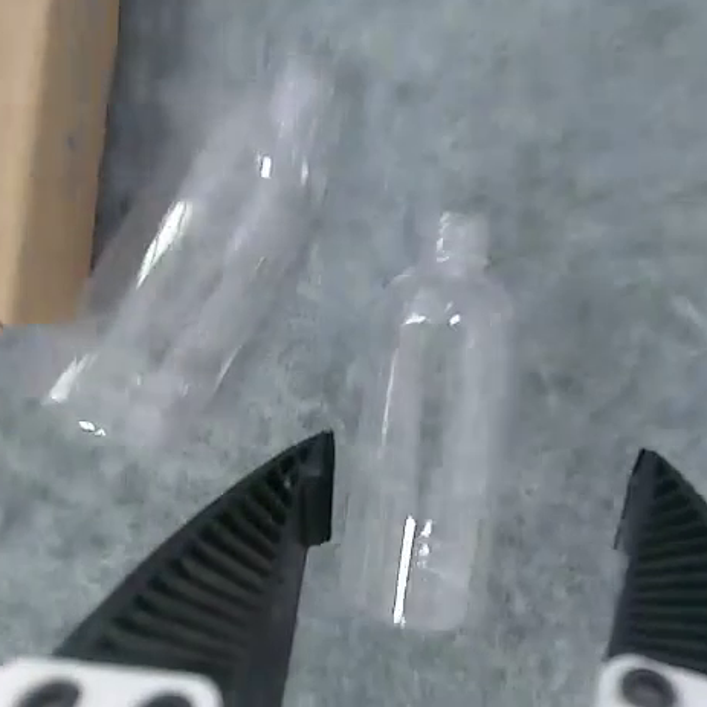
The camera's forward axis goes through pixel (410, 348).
1. Give the position of the bottle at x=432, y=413 in the camera frame (x right, y down, z forward), in cm.
(0.8, 2.0, 21.7)
